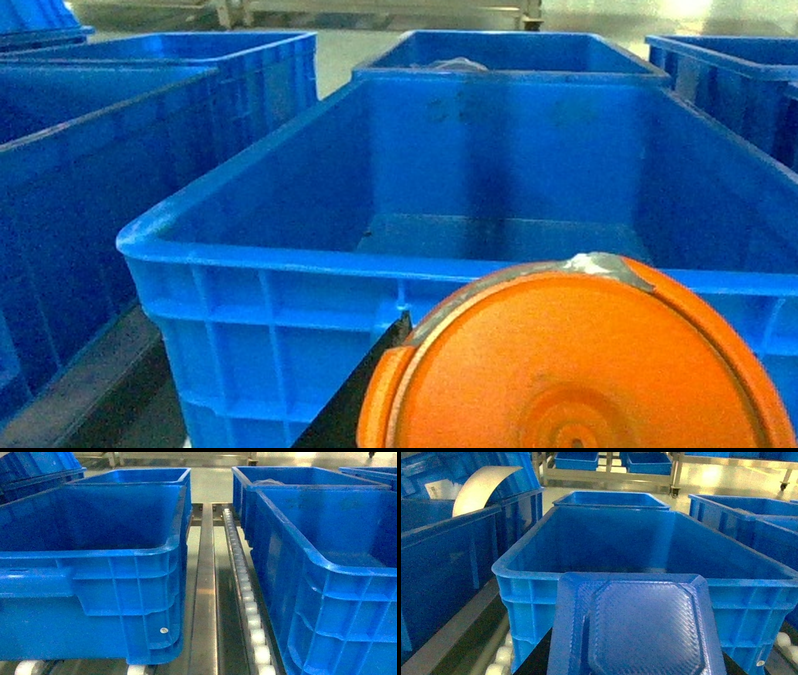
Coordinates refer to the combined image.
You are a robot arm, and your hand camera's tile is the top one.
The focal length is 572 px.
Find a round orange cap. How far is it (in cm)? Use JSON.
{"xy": [581, 425], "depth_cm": 6.1}
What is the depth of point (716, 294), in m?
0.211
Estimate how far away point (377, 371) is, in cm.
6.6
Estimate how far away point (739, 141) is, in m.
0.385
